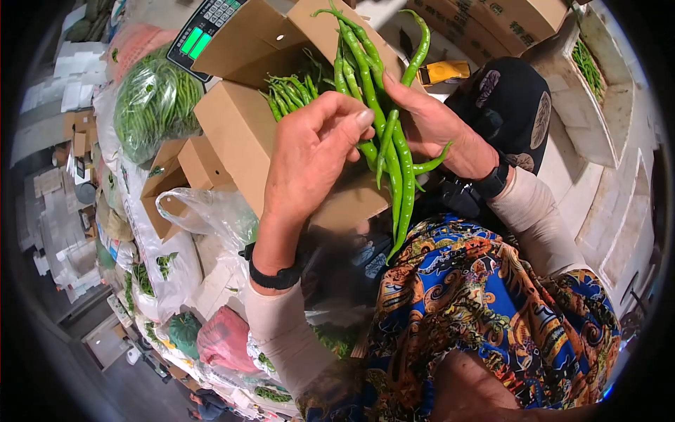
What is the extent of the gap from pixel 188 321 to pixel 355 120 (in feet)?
6.355

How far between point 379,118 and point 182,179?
0.721m

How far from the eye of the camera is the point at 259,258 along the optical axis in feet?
0.637

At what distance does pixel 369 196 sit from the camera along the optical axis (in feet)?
0.982

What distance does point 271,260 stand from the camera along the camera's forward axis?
19.2cm

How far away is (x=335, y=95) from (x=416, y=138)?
0.365ft

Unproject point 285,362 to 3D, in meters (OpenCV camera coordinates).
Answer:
(-0.068, 0.209, 0.211)

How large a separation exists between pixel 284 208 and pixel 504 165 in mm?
262

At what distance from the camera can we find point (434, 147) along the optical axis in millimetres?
223

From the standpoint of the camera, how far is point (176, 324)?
119.4cm

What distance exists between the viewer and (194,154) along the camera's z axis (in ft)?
1.761

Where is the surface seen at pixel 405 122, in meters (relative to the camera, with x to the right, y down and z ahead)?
(0.077, -0.090, 0.232)

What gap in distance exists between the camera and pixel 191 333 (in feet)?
3.889

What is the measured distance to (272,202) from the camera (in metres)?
0.171

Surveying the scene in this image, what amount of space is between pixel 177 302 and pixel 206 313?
0.584 metres

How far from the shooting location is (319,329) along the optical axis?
0.786 m

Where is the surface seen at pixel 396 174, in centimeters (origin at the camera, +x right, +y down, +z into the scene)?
(6.2, -2.7, 22.7)
